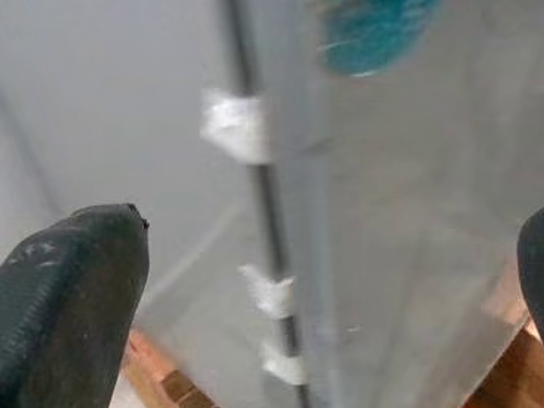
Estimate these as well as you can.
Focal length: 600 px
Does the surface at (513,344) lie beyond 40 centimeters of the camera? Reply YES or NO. YES
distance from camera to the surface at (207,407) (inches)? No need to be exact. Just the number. 29
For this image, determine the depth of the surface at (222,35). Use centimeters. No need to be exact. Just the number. 23
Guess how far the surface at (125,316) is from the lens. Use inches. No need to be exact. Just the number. 4
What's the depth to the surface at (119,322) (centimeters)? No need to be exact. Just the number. 9
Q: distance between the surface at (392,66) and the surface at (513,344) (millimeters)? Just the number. 608
